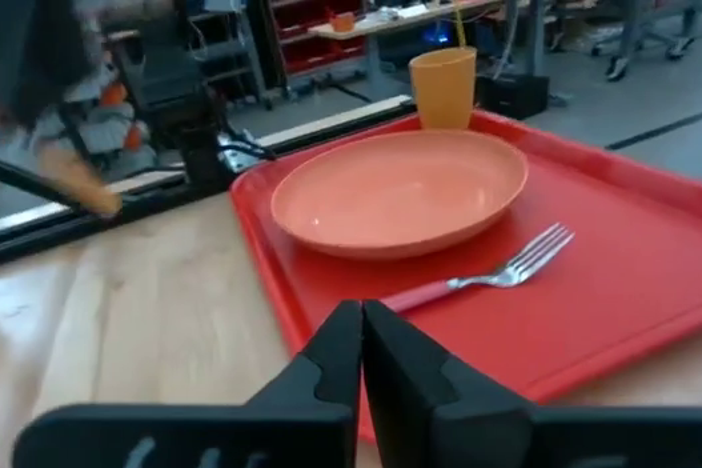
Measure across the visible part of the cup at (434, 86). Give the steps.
Physical size ≈ 7.5 cm
Edge pixels: (412, 86), (474, 86)
Size in the image = 474 − 412 = 62 px
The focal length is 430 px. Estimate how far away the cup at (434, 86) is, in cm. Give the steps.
Distance from the camera = focal length × physical size / size in the image = 430 × 7.5 / 62 = 52.0 cm
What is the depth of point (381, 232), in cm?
40.7
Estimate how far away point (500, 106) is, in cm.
286.0
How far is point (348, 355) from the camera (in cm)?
7.4
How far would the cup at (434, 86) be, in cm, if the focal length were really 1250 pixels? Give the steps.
Distance from the camera = focal length × physical size / size in the image = 1250 × 7.5 / 62 = 151.2 cm
